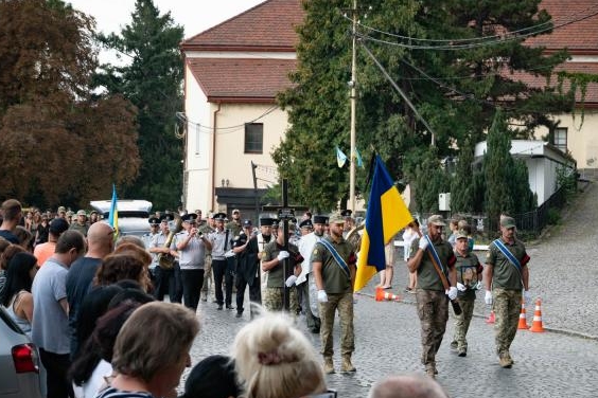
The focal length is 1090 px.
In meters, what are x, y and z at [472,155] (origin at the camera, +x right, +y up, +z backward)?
(5.91, 1.50, -36.86)

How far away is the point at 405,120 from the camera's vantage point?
139ft

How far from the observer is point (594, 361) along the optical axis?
49.2 feet

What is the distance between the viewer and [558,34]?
60.7m

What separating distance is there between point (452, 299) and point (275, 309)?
4.87m

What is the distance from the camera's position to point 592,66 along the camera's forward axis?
2270 inches

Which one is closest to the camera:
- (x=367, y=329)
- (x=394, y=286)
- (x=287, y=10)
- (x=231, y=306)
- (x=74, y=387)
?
(x=74, y=387)

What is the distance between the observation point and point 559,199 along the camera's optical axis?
4161 centimetres

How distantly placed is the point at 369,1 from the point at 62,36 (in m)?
19.2

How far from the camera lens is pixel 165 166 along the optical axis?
261ft

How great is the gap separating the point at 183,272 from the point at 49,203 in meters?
37.5

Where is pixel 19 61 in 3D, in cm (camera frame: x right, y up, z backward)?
(-1362, 669, -5386)

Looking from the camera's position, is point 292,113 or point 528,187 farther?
point 292,113

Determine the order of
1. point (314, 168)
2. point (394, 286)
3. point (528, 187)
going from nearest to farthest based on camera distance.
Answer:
point (394, 286), point (528, 187), point (314, 168)

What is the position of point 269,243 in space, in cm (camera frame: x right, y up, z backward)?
(-49, -76, -1834)

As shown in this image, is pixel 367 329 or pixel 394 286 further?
pixel 394 286

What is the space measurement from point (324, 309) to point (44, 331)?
19.9 feet

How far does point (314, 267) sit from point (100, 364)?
7.84 m

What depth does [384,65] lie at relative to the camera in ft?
136

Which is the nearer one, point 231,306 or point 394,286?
point 231,306

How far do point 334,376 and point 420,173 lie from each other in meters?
26.5

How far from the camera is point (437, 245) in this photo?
1406 cm

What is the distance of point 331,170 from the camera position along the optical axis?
4503cm
